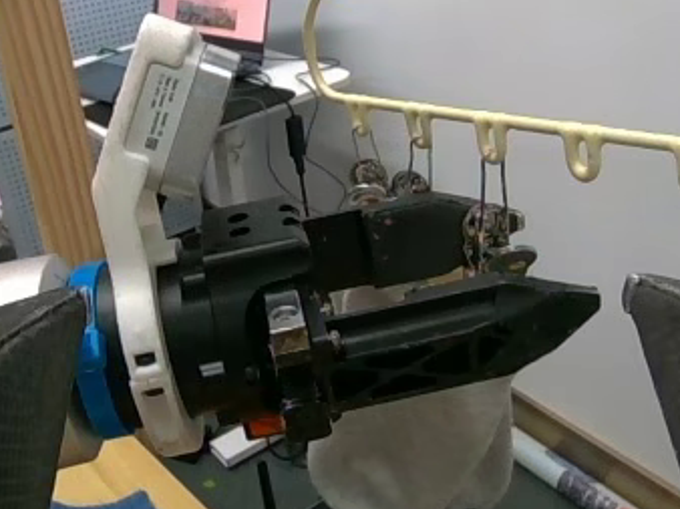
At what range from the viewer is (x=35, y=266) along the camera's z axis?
0.22 metres

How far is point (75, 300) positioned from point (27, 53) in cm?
42.6

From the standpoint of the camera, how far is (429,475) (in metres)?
0.28

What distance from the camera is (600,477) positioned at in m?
1.31

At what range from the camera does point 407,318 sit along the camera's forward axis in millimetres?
201

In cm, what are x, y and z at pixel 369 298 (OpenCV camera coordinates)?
(0.9, 1.5, 26.2)

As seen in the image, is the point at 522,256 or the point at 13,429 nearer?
the point at 13,429

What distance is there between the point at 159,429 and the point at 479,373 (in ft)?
0.27

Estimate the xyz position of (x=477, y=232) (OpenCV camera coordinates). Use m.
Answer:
(0.042, -0.007, 0.244)

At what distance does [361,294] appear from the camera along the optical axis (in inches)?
10.31

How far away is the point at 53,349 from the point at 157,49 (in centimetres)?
11.5

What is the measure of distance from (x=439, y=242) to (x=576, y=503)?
3.794 ft

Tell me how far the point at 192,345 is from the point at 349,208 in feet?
0.25

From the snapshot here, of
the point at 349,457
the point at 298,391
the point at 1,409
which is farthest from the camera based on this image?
the point at 349,457

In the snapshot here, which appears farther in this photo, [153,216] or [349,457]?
[349,457]

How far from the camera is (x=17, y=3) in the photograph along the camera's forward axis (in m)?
0.46

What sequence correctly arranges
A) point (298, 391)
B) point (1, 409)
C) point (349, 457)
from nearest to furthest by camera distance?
1. point (1, 409)
2. point (298, 391)
3. point (349, 457)

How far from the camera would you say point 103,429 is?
21.1cm

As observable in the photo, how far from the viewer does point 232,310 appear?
20.0 cm

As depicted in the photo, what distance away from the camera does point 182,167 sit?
20.0cm

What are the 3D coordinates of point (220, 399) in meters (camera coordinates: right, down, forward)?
(-0.031, 0.037, 0.204)
